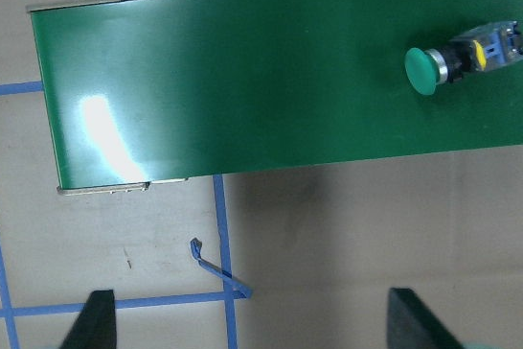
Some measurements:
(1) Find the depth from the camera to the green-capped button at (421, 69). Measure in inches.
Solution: That's 13.4 in.
